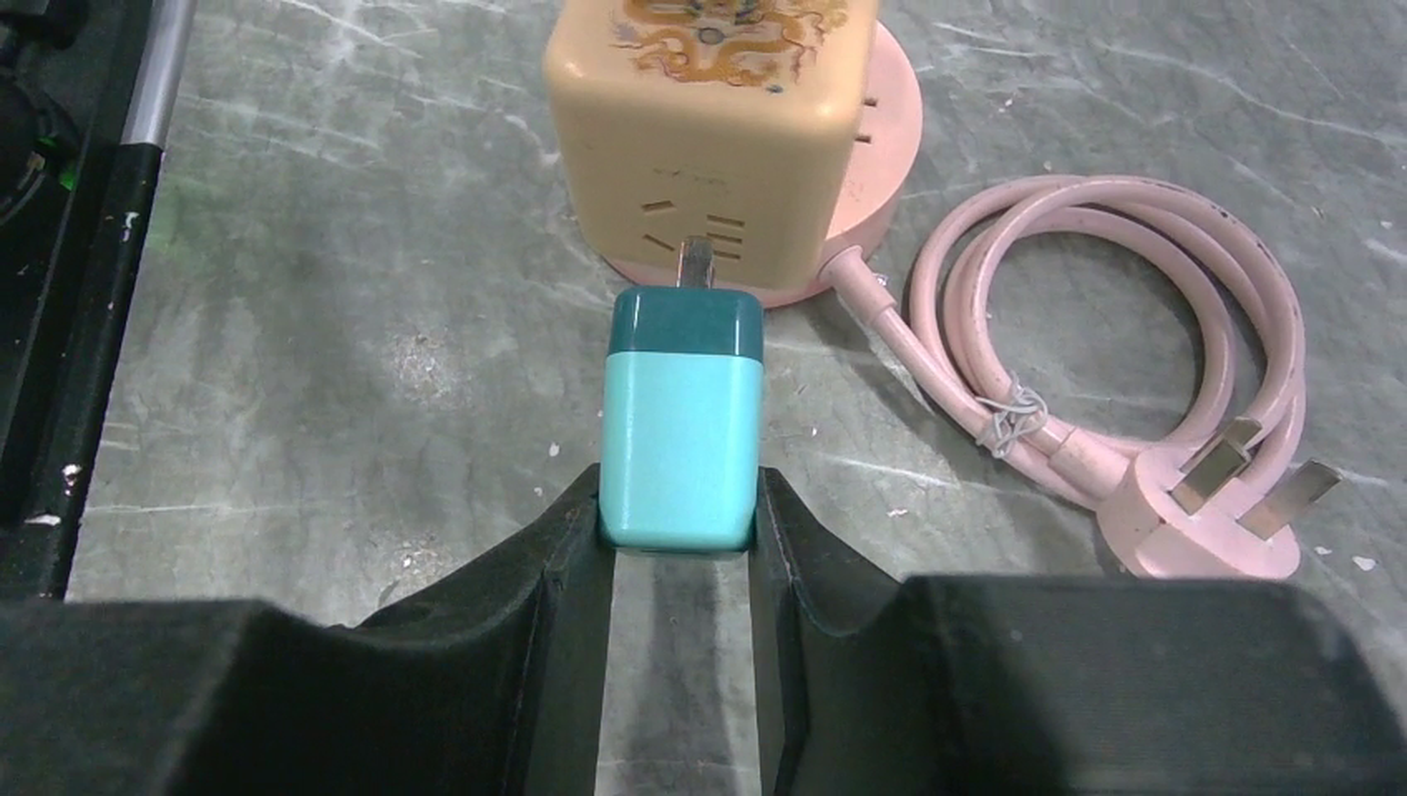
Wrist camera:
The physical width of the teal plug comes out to 0.026 m.
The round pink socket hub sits 0.193 m from the camera.
